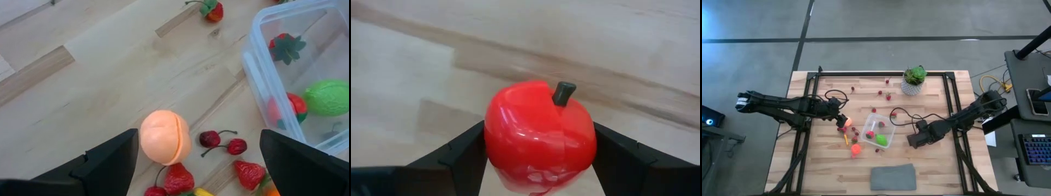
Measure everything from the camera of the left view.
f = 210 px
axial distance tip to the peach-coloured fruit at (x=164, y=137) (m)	0.072
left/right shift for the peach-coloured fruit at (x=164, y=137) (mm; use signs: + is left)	27
